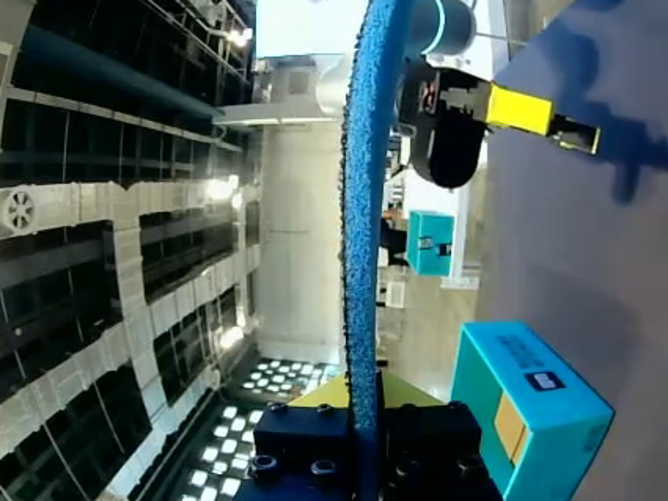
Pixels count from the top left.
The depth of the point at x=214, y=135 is 7.29 meters.
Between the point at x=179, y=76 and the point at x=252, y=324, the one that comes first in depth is the point at x=179, y=76.
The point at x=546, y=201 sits 0.54 meters from the camera.
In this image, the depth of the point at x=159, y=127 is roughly 5.56 meters.
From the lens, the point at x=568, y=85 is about 0.43 meters away.
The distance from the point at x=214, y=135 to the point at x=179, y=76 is 1.96 meters.
